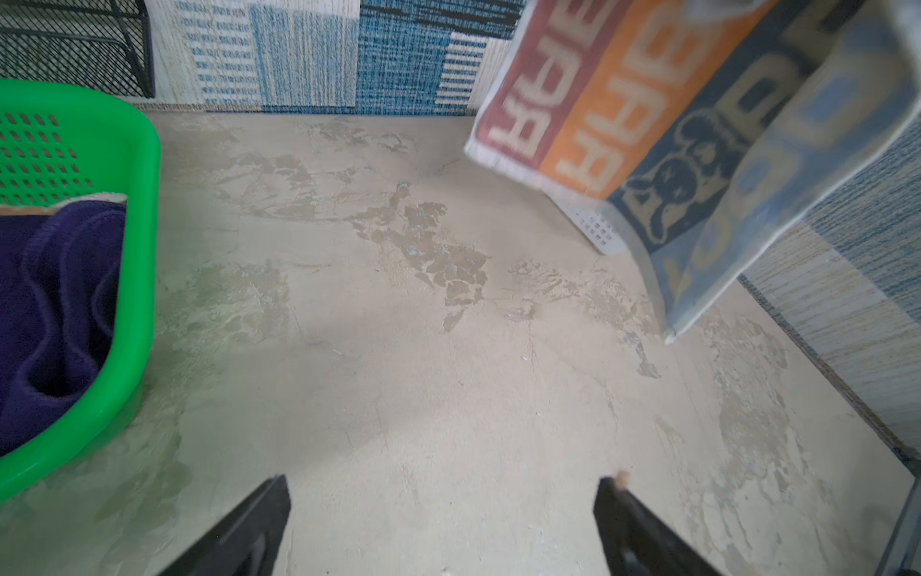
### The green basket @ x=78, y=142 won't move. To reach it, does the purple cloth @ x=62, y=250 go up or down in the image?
up

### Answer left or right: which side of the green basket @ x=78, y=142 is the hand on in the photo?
right

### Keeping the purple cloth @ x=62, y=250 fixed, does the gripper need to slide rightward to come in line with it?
Nope

